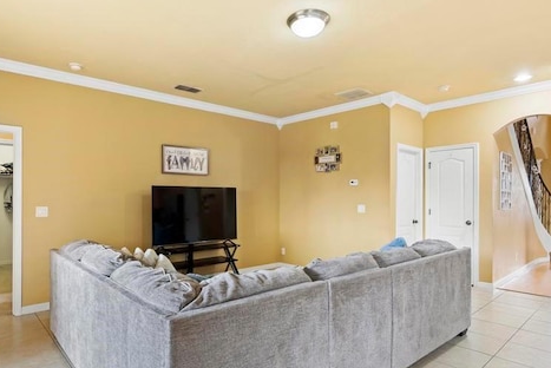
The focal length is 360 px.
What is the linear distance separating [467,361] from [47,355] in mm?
3296

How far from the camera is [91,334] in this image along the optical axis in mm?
2013

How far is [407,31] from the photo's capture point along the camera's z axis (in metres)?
3.24

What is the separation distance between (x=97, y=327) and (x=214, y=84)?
3.30 metres

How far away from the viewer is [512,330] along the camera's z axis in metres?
3.51

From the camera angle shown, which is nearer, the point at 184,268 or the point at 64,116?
the point at 64,116

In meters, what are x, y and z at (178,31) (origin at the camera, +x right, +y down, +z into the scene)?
(-0.83, -1.30, 3.11)

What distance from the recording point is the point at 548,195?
26.1 ft

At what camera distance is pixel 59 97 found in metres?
3.98

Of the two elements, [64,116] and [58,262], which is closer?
[58,262]

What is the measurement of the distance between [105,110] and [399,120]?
12.8 ft

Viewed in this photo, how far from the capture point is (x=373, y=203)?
519 cm

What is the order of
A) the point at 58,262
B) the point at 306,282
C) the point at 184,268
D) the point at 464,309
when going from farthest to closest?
the point at 184,268 > the point at 464,309 > the point at 58,262 > the point at 306,282

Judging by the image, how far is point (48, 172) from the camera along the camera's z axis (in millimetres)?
3849

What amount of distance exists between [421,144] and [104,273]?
498cm

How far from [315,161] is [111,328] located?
4.57 meters

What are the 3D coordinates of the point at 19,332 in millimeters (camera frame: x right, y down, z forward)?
(-2410, 1392, 3152)

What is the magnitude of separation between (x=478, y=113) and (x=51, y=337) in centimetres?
575

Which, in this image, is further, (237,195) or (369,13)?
(237,195)

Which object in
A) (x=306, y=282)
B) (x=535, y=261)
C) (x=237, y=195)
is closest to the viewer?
(x=306, y=282)

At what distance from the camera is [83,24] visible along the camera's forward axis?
2.92 m

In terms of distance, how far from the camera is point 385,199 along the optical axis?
5.06 metres

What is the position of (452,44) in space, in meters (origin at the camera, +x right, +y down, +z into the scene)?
(1.61, -1.27, 3.53)
